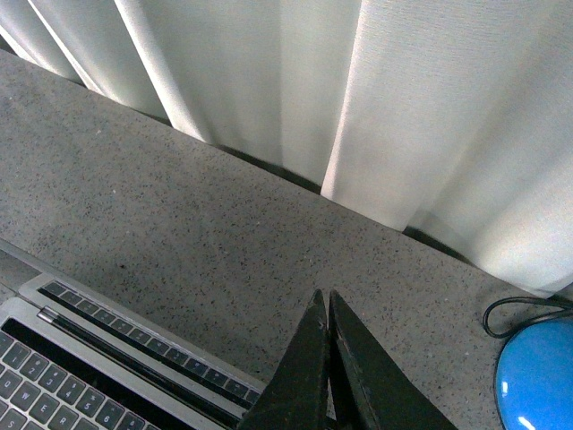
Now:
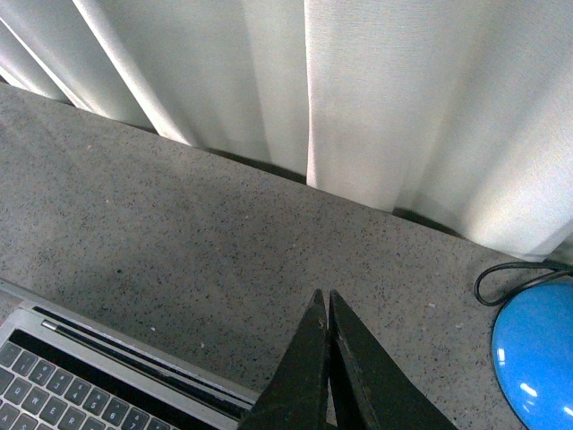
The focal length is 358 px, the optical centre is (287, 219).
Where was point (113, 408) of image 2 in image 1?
[107, 410]
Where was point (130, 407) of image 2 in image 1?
[125, 411]
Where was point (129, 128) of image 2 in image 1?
[142, 117]
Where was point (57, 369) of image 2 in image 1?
[51, 365]
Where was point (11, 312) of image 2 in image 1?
[5, 299]
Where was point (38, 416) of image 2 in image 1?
[27, 412]
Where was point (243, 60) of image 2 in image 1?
[272, 63]
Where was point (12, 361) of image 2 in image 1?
[4, 352]
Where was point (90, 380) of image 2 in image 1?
[86, 379]
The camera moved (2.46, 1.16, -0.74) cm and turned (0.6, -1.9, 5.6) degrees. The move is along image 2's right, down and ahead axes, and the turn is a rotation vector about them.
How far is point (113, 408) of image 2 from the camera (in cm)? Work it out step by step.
Same point in image 1: (107, 410)
Lens distortion: small
Without the rotation = (107, 410) rotated by (-0.6, 1.9, -5.6) degrees = (140, 428)
Parallax in x = 140 - 113 = 27 px
Pixels from centre = 140 - 287 = -147 px
Depth = (focal length × move right - pixels from centre × move ahead) / parallax = (358 × 2.46 - (-147) × (-0.74)) / 27 = (880.68 - 108.78) / 27 = 771.9 / 27 = 28.6 cm
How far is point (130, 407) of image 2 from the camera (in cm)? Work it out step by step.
Same point in image 1: (125, 411)
Lens distortion: small
Without the rotation = (125, 411) rotated by (-0.6, 1.9, -5.6) degrees = (158, 427)
Parallax in x = 158 - 130 = 28 px
Pixels from centre = 158 - 287 = -129 px
Depth = (focal length × move right - pixels from centre × move ahead) / parallax = (358 × 2.46 - (-129) × (-0.74)) / 28 = (880.68 - 95.46) / 28 = 785.22 / 28 = 28.0 cm
